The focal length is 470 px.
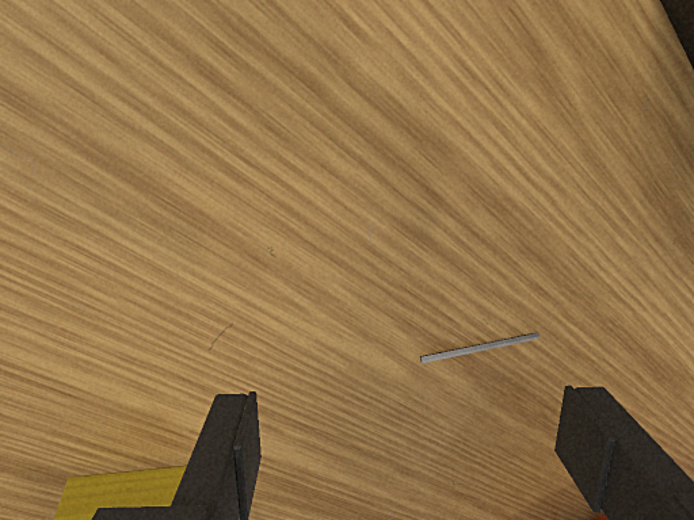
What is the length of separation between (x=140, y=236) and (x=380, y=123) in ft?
0.276

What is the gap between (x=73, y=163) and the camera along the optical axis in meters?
0.136

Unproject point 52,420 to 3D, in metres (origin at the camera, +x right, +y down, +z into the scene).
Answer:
(-0.115, 0.063, 0.185)

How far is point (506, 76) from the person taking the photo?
0.146m

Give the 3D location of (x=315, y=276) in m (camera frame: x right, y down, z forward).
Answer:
(-0.012, 0.006, 0.172)

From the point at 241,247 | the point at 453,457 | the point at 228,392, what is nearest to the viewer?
the point at 241,247

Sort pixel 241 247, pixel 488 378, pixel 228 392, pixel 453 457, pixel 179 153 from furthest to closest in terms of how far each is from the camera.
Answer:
1. pixel 453 457
2. pixel 488 378
3. pixel 228 392
4. pixel 241 247
5. pixel 179 153

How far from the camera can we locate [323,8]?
12.7 cm

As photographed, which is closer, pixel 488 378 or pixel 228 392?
pixel 228 392

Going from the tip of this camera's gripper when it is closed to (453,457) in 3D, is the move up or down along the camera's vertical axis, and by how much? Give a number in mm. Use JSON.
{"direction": "down", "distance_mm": 64}

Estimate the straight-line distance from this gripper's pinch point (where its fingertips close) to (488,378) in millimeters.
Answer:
117

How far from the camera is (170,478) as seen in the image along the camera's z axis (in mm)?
206

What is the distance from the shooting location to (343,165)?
0.497 feet

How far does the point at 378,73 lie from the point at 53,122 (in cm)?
9.2

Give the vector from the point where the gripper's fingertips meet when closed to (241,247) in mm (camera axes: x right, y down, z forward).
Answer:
(-51, -44, 45)

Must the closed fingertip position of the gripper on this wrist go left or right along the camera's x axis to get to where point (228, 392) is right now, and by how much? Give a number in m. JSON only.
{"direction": "left", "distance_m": 0.064}

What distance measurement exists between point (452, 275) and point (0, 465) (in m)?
0.198

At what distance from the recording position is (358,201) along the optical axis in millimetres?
159

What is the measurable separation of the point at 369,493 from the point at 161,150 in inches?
7.99

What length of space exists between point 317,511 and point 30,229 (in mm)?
196

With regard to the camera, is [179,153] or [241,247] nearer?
[179,153]

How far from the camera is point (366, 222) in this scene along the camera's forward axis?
0.538ft

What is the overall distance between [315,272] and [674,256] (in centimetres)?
15.2

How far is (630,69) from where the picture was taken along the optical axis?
0.498 feet

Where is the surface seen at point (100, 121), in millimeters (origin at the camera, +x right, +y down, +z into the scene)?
(-69, -39, 132)

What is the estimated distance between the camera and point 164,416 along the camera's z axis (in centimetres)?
19.5

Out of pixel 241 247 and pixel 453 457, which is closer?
pixel 241 247
